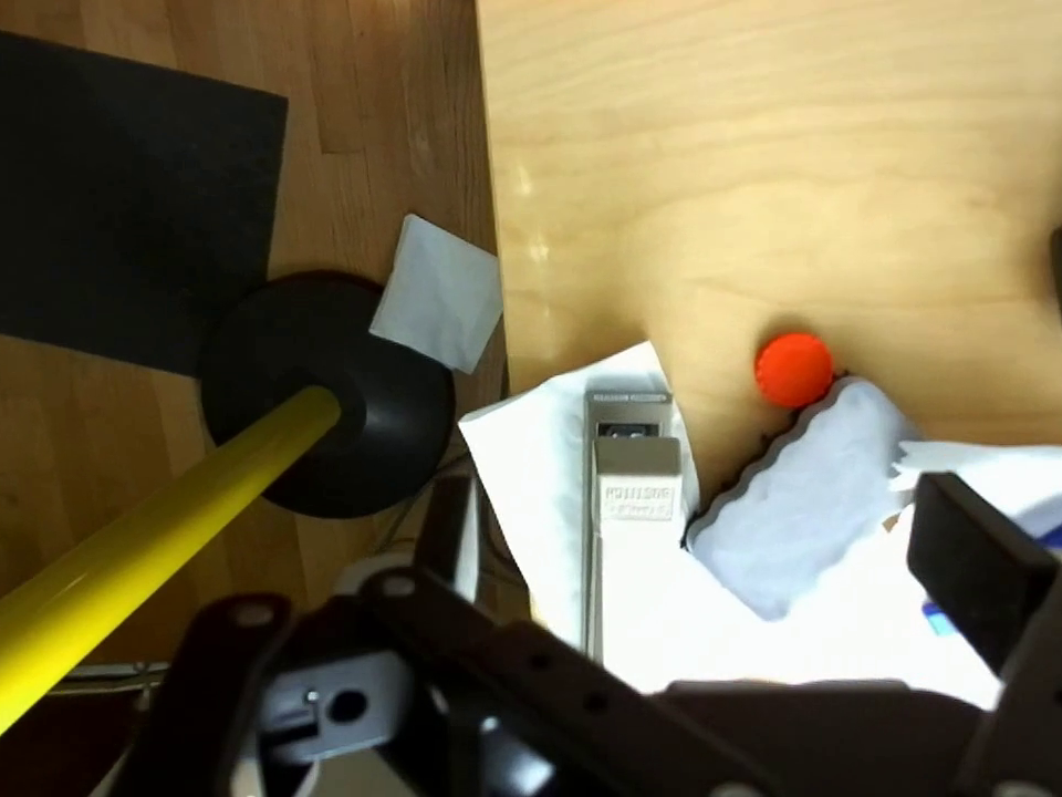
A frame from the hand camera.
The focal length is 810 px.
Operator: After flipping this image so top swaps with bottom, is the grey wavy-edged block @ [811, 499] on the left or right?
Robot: right
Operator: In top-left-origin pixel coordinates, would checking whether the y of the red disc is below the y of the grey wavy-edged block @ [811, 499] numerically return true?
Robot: yes
